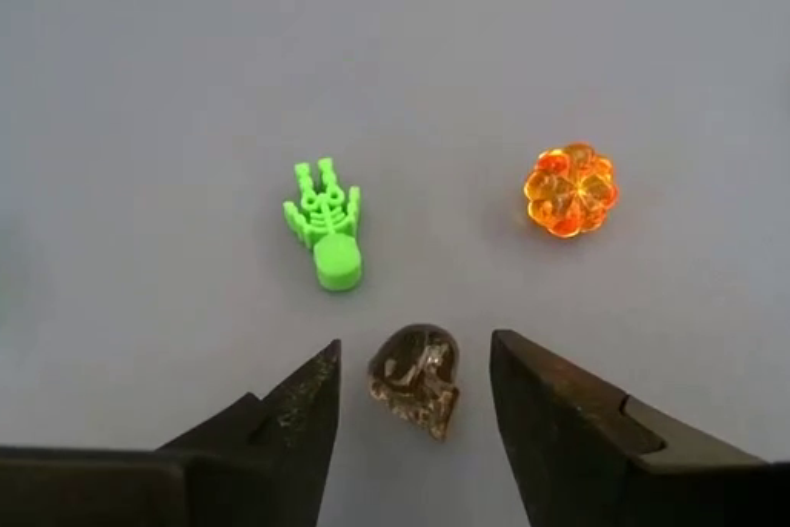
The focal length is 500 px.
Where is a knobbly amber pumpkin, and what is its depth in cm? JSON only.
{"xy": [570, 188], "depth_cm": 12.4}
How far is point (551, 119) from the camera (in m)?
0.150
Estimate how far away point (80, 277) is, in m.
0.129
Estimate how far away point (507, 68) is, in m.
0.158
